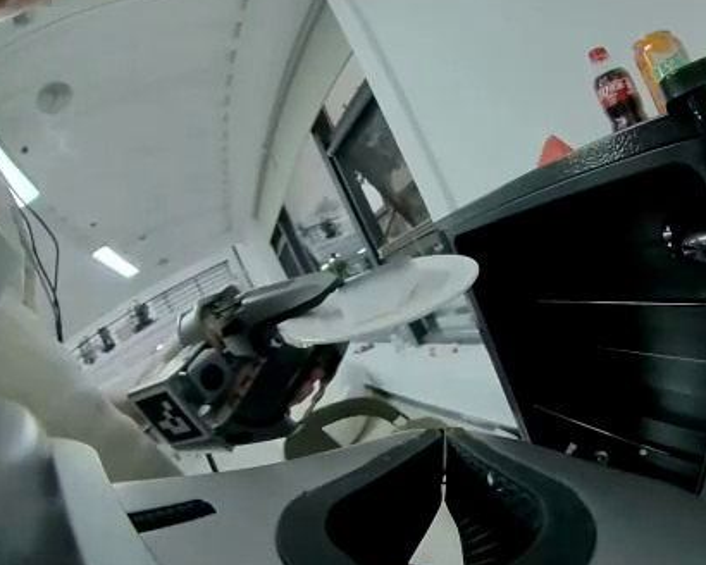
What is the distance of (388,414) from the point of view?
3.335 feet

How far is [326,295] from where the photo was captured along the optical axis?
20.1cm

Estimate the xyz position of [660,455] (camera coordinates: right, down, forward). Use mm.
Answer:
(700, 431, 255)

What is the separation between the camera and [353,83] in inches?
50.75

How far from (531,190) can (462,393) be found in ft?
3.764

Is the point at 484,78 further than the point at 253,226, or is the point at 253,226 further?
the point at 253,226

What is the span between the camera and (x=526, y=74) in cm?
39.9

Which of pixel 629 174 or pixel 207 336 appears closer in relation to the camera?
pixel 629 174

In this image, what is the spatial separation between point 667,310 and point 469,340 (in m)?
1.118

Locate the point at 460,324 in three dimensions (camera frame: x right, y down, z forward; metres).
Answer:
(0.642, 0.257, 1.467)

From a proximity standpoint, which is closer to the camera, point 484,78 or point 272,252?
point 484,78

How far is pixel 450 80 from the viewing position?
0.571 meters

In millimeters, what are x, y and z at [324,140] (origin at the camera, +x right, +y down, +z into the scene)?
(-228, -941, 1703)

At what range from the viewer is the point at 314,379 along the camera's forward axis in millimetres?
201

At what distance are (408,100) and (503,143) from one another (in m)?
0.362

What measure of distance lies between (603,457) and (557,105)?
823 millimetres

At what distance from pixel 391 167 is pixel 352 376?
163.0 centimetres

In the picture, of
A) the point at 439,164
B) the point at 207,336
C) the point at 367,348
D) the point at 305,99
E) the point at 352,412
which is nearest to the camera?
the point at 207,336

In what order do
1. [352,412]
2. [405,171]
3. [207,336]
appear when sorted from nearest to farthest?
[207,336]
[352,412]
[405,171]

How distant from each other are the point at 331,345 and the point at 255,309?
6.5 cm

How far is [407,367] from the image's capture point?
1.536 metres

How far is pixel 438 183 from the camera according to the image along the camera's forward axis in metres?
0.747

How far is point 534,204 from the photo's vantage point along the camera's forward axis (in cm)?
19.8
